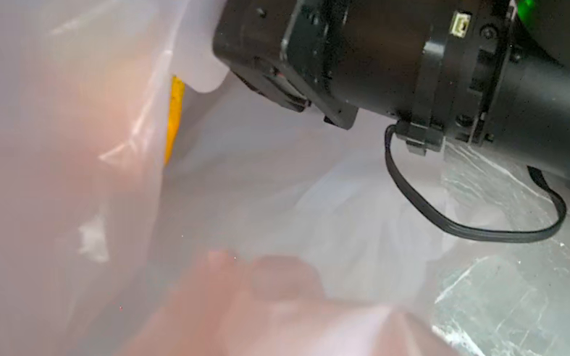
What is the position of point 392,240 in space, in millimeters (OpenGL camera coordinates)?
(60, -32, -266)

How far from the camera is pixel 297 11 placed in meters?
0.125

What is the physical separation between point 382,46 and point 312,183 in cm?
13.6

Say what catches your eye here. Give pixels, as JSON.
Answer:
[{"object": "yellow fruit", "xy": [174, 117]}]

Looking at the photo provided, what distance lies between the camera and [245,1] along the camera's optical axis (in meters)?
0.134

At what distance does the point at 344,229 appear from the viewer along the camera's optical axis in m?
0.263

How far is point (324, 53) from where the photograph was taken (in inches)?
5.53

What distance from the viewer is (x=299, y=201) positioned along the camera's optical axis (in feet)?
0.863

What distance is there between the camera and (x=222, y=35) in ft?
0.438

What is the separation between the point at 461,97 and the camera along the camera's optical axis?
13.2cm

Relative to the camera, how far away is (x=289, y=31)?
0.403 ft

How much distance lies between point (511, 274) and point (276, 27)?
0.722 ft

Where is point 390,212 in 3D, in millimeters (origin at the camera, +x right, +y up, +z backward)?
(59, -18, -269)
